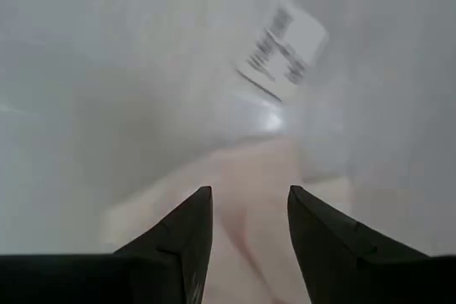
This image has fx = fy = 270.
Prompt: Would you say the small white tag at (x=285, y=46) is left or right of the gripper?
Response: right

Prompt: Vertical offset of the small white tag at (x=285, y=46) w.r.t. gripper axis, gripper frame. Answer in centimeters.
Response: up by 5.8 cm

Prompt: What forward advance puts the fingertips level with the small white tag at (x=285, y=46) in centimeters?
Response: approx. 7.2 cm

